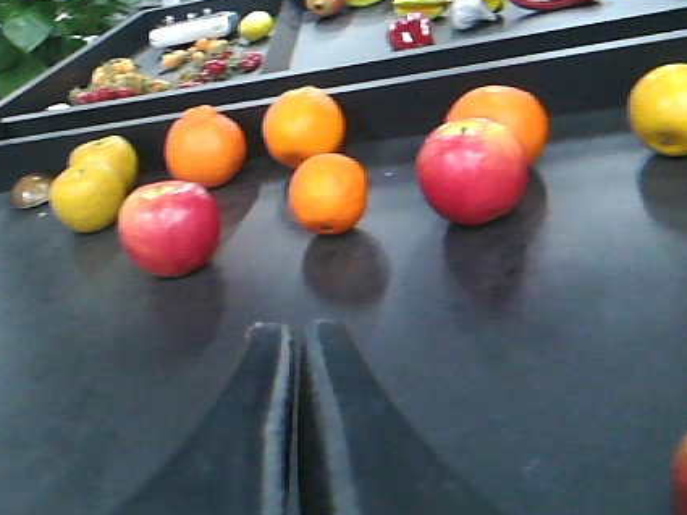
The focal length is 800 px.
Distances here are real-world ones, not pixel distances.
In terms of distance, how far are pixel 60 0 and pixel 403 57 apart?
166.1 cm

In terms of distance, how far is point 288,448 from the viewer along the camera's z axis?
9.6 cm

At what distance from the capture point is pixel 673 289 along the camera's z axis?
590 mm

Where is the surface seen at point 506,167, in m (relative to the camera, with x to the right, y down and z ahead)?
(0.139, -0.078, 0.691)

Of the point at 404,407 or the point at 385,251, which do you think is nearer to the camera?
the point at 404,407

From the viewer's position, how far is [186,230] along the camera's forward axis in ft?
2.385

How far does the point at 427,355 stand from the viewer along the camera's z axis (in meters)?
0.581

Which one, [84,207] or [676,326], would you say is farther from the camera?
[84,207]

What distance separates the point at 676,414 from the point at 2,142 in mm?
918

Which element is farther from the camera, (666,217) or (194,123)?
(194,123)

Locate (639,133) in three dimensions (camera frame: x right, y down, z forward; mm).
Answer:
(275, -117, 762)

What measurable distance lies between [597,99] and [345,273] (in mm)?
393

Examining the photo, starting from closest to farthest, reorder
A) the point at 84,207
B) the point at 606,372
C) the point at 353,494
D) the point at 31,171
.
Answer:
the point at 353,494, the point at 606,372, the point at 84,207, the point at 31,171

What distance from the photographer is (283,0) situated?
1648mm

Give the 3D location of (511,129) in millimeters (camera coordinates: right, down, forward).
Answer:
(158, -121, 758)

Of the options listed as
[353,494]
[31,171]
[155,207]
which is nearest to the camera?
[353,494]

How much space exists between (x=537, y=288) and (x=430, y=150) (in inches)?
6.35

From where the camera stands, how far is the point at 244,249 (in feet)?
2.591

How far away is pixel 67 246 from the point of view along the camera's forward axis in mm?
893

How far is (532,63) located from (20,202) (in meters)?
0.662

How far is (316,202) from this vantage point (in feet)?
2.422

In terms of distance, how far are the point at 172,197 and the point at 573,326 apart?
370 mm

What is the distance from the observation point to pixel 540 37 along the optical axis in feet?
3.225
